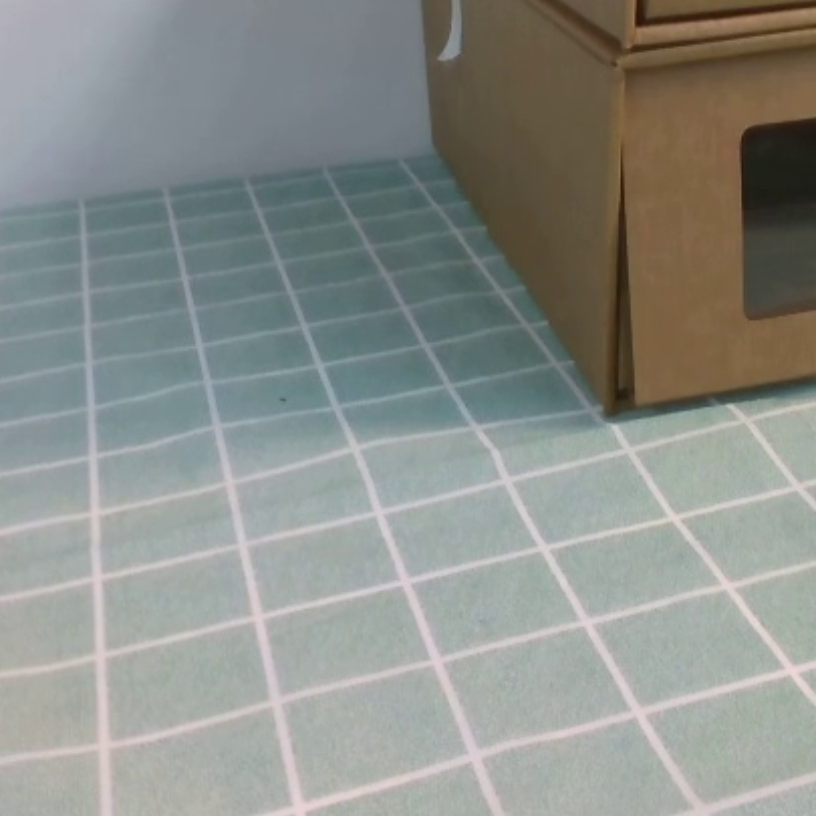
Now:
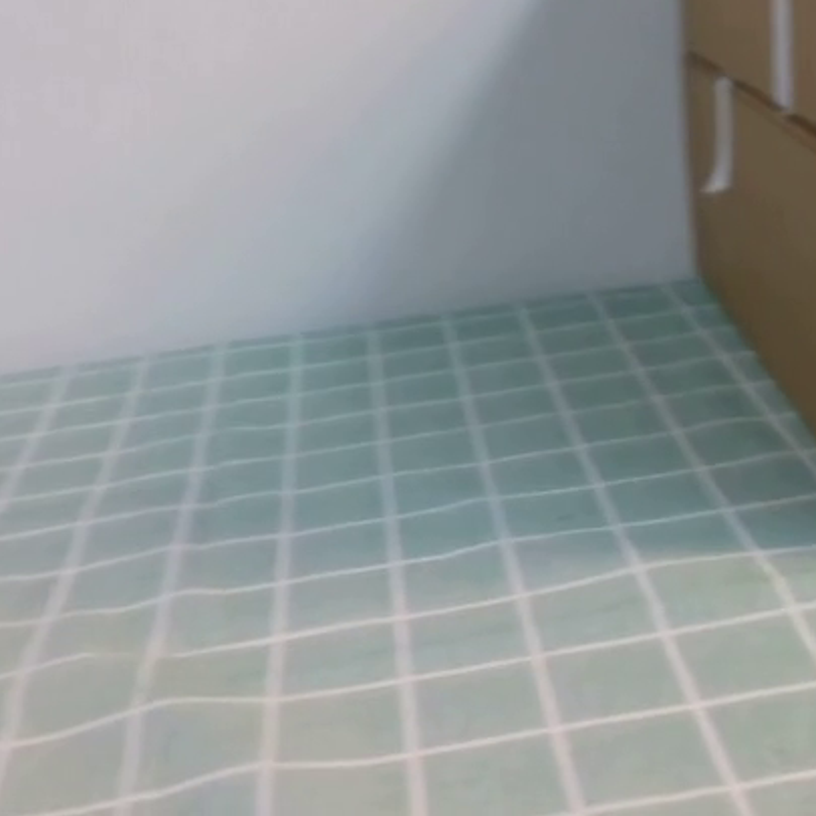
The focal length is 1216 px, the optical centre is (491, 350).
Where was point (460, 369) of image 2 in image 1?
[181, 248]
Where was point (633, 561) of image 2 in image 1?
[352, 441]
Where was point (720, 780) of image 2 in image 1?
[424, 655]
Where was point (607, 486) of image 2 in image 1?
[331, 366]
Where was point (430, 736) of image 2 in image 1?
[121, 635]
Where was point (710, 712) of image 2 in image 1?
[418, 588]
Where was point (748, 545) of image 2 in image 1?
[469, 420]
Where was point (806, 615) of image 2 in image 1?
[520, 486]
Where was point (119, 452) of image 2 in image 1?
out of view
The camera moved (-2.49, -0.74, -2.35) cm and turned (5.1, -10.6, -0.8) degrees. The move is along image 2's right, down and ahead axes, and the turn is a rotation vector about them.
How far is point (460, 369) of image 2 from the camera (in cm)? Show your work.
Same point in image 1: (181, 248)
Lens distortion: small
Without the rotation = (181, 248) rotated by (-5.1, 10.6, 0.8) degrees = (414, 356)
Disparity in x = 414 - 460 = -46 px
Pixels from centre = 414 - 491 = -77 px
Depth = (focal length · move right - pixels from centre · move ahead) / disparity = (1216 · (-2.49) - (-77) · (-2.35)) / (-46) = (-3027.84 - 180.95) / (-46) = -3208.79 / (-46) = 69.8 cm
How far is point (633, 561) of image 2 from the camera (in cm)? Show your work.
Same point in image 1: (352, 441)
Lens distortion: small
Without the rotation = (352, 441) rotated by (-5.1, 10.6, 0.8) degrees = (576, 550)
Disparity in x = 576 - 633 = -57 px
Pixels from centre = 576 - 491 = 85 px
Depth = (focal length · move right - pixels from centre · move ahead) / disparity = (1216 · (-2.49) - 85 · (-2.35)) / (-57) = (-3027.84 - (-199.75)) / (-57) = -2828.09 / (-57) = 49.6 cm
